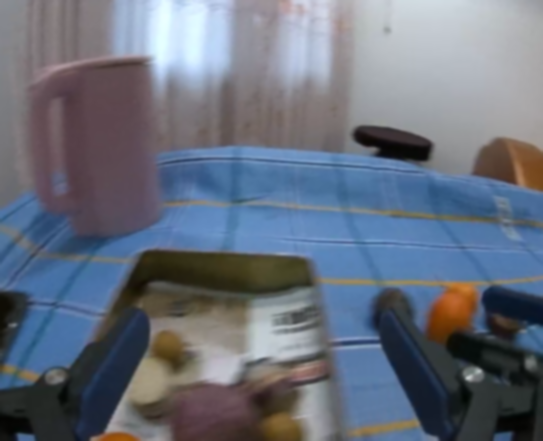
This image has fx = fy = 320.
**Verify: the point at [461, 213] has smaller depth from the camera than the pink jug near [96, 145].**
No

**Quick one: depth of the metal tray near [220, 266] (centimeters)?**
26.0

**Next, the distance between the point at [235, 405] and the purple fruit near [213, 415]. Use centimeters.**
1.3

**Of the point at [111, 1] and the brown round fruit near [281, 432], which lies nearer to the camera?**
brown round fruit near [281, 432]

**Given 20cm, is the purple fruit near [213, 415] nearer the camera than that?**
Yes

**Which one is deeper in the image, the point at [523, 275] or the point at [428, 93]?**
point at [428, 93]

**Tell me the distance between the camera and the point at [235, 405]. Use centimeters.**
13.2

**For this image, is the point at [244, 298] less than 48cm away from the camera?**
Yes

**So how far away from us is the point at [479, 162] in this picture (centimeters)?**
179.5

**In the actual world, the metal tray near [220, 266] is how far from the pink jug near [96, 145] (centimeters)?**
19.8

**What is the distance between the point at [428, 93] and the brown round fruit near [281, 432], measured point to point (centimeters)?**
266.3

